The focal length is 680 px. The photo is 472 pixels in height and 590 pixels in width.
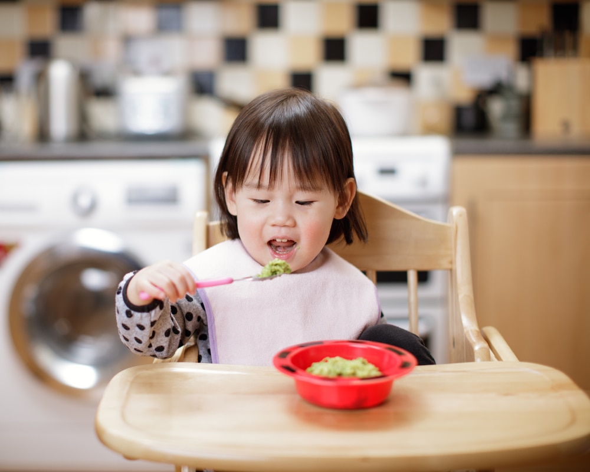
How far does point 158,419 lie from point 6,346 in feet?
5.16

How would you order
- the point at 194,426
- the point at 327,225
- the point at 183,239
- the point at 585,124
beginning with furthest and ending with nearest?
the point at 585,124, the point at 183,239, the point at 327,225, the point at 194,426

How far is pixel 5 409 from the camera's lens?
6.95ft

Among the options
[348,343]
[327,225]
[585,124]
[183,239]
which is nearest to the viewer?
[348,343]

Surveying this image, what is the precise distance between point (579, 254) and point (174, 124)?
1.43m

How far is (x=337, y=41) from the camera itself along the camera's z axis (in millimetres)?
2730

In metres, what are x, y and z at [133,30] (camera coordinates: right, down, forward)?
(-0.65, -0.82, 2.71)

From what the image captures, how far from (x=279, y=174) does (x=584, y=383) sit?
159 cm

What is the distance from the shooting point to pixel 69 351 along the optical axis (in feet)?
7.05

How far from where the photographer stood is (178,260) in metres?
2.07

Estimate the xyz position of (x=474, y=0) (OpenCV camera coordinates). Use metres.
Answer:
(0.71, -0.93, 2.69)

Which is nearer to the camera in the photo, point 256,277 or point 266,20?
point 256,277

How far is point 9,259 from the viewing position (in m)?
2.06

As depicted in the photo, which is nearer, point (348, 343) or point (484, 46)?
point (348, 343)

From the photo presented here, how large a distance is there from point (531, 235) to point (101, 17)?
1.83 m

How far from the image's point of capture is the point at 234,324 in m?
1.07

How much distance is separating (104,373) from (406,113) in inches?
52.1

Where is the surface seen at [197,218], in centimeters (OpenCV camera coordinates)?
(-17, -3, 120)

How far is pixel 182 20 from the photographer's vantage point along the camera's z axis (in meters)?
2.72

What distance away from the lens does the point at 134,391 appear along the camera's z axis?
30.9 inches

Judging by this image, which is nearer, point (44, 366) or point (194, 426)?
point (194, 426)

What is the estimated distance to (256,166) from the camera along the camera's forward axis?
1.01 metres

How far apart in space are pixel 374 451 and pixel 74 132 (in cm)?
212
